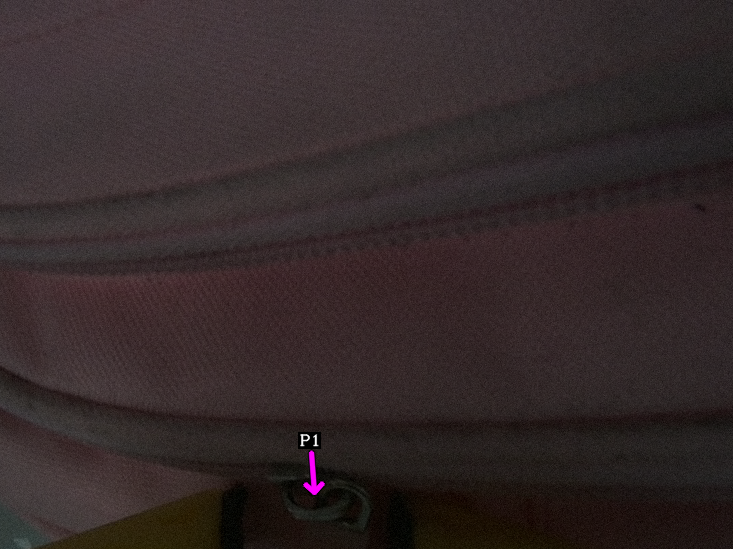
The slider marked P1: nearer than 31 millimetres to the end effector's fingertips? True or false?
true
